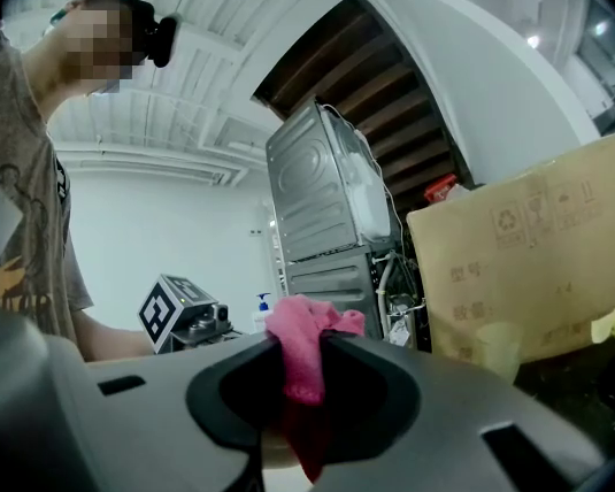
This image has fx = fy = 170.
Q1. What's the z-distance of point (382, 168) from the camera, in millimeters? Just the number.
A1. 1713

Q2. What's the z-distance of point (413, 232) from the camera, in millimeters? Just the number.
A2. 296

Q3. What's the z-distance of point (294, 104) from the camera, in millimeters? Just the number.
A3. 1385

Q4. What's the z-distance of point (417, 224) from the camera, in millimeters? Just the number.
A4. 287

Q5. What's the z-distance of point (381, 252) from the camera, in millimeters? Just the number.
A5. 679

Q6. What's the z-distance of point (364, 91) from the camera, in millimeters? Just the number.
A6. 1122

